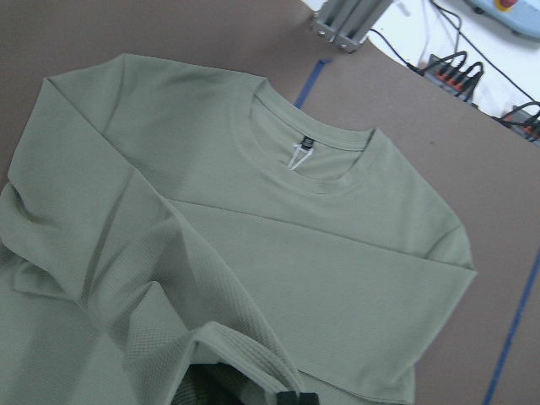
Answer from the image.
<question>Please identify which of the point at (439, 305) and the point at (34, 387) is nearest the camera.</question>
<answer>point at (34, 387)</answer>
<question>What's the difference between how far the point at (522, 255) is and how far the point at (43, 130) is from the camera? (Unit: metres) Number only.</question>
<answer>0.104</answer>
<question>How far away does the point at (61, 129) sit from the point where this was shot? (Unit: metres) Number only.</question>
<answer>0.432</answer>
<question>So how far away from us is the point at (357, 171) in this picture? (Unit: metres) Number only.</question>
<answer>0.498</answer>
